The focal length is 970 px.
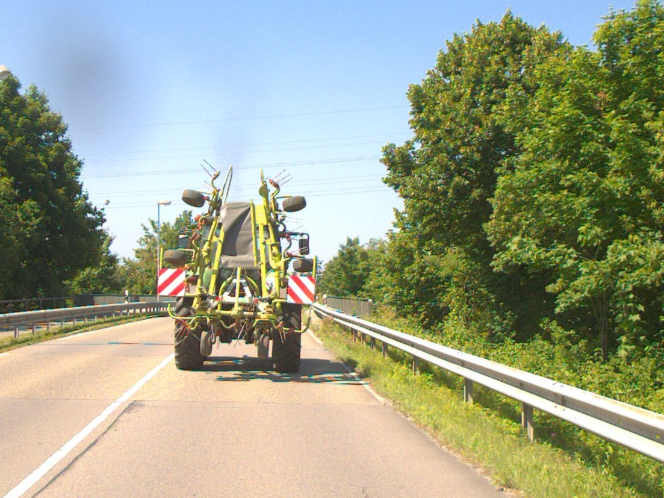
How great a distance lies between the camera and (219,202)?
52.4 feet

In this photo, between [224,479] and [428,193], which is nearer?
[224,479]

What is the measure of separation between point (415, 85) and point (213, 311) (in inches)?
541

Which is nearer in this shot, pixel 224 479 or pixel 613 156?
pixel 224 479

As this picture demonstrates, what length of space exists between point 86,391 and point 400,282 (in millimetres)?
24255

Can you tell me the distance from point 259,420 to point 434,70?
1769 centimetres

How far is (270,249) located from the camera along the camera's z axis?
52.0 feet

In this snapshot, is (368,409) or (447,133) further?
(447,133)

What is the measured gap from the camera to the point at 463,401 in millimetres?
12497

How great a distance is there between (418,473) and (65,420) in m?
4.44

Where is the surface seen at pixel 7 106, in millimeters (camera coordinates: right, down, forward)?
(-15905, -6645, 46937)

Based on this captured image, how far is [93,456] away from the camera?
8573 millimetres

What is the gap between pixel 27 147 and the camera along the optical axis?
4798 centimetres

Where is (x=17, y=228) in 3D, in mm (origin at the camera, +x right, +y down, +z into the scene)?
(-13450, -838, 40863)

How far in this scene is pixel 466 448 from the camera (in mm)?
9356

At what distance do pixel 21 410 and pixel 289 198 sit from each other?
6.15 m

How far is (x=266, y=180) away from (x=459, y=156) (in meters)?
11.4

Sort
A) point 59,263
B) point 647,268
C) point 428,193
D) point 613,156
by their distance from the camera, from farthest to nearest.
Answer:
point 59,263
point 428,193
point 613,156
point 647,268

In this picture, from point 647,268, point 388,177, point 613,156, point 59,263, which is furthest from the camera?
point 59,263

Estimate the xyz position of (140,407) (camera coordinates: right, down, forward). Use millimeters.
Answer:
(-2400, 1899, 12006)

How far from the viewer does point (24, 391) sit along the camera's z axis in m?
13.7

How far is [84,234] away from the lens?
49.2m

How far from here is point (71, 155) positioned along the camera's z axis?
5042 centimetres
